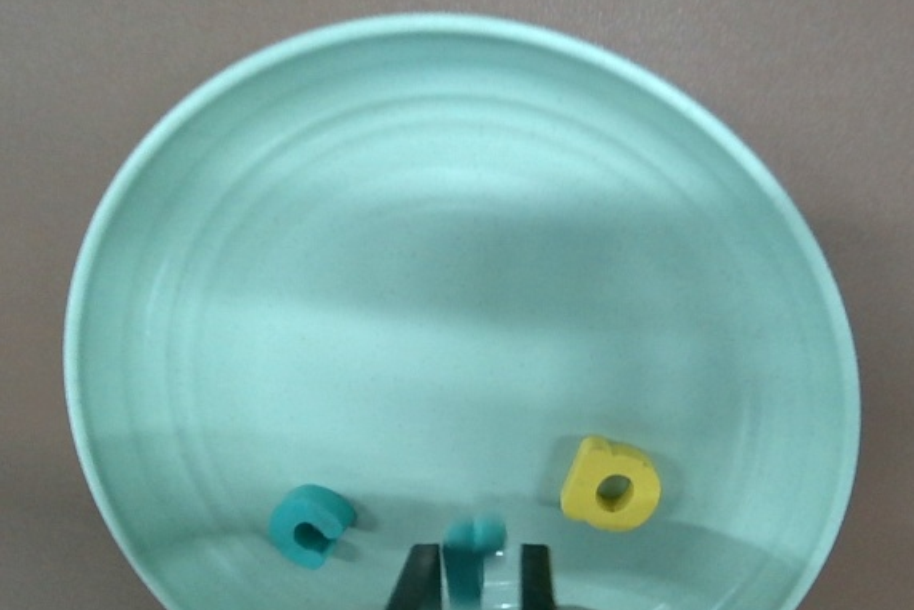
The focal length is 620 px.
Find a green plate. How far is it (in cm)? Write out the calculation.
Position in the image: (465, 212)
Edges: (66, 321), (852, 347)
Apparent size = √((852 − 66)² + (347 − 321)²) = 786 px
Real size ≈ 18.6 cm
Depth = focal length × real size / apparent size = 620 × 18.6 / 786 = 14.7 cm
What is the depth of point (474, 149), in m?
0.151
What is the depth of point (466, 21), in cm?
13.1
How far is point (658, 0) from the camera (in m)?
0.145
